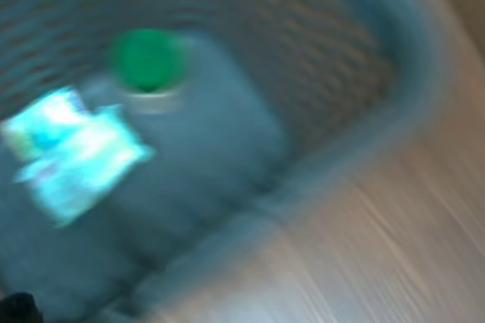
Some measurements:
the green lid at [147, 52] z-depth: 42.8 cm
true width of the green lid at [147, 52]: 7.3 cm
